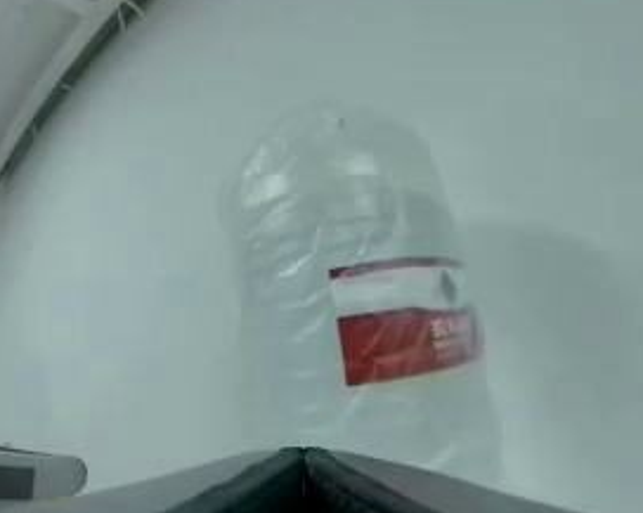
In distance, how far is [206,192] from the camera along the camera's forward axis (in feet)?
2.78

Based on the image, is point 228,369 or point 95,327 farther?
point 95,327

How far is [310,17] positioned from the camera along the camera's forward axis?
773mm

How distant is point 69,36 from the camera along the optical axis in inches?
53.28

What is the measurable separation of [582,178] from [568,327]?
0.21 metres

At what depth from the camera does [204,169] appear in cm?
86.8

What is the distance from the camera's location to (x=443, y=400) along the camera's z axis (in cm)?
27.8

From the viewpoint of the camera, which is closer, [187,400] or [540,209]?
[540,209]

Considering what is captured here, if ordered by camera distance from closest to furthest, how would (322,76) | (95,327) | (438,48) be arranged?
(438,48)
(322,76)
(95,327)

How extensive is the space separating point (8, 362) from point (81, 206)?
1.13m

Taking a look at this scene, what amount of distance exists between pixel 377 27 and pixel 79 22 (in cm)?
152.3

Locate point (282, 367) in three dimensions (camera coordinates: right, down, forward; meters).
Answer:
(-0.037, 0.106, 0.329)

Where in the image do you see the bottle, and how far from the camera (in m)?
(365, 303), 0.289 m

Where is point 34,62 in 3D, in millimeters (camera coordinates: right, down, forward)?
(-1586, -1086, 1528)

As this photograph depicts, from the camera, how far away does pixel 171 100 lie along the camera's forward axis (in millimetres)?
1022

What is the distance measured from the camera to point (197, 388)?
770mm

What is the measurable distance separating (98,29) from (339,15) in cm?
133.9

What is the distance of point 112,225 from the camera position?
108.6 cm
